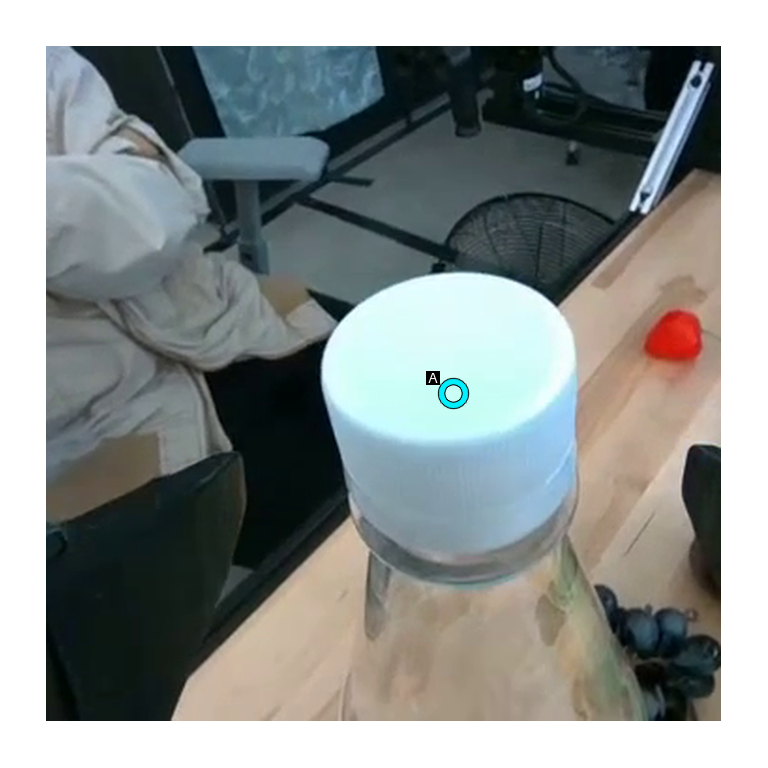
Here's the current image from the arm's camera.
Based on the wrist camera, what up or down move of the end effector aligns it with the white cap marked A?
up 31 mm

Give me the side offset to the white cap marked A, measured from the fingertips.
left 7 mm

